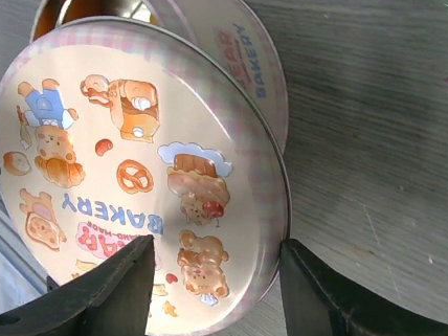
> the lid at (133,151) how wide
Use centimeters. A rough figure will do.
12 cm
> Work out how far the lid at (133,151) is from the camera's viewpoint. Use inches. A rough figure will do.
6 in
